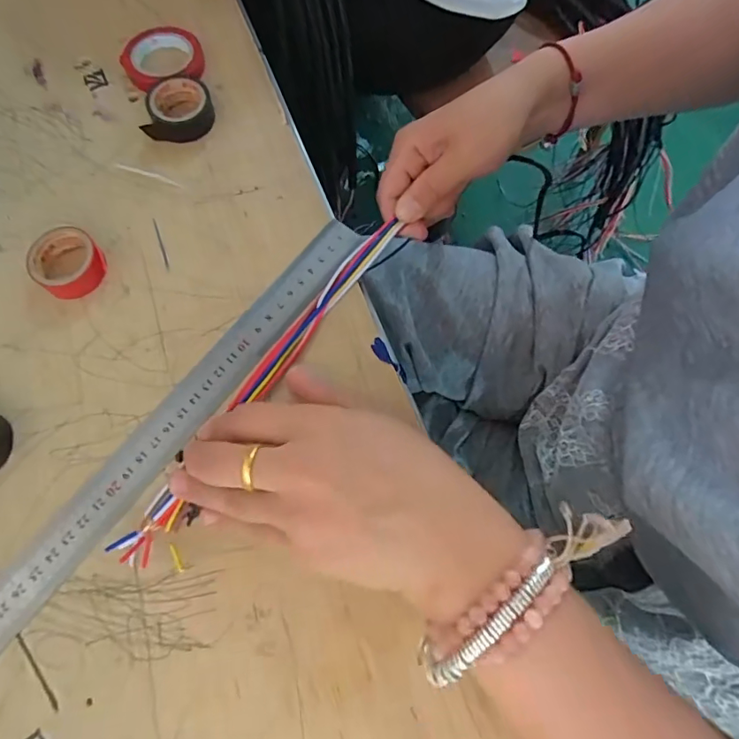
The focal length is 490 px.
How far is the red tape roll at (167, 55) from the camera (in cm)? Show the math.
Edge pixels: (121, 67), (202, 47)
Actual span ~ 6.0 cm
Apparent span = sqrt((202 - 121)**2 + (67 - 47)**2) = 83 px
Depth = focal length * actual span / apparent span = 490 * 6.0 / 83 = 35.4 cm
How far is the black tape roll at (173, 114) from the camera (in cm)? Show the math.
Edge pixels: (140, 127), (213, 127)
Actual span ~ 4.9 cm
Apparent span = 213 - 140 = 73 px
Depth = focal length * actual span / apparent span = 490 * 4.9 / 73 = 32.9 cm
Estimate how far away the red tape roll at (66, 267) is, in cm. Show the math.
Edge pixels: (26, 263), (106, 263)
Actual span ~ 4.7 cm
Apparent span = 106 - 26 = 80 px
Depth = focal length * actual span / apparent span = 490 * 4.7 / 80 = 28.8 cm
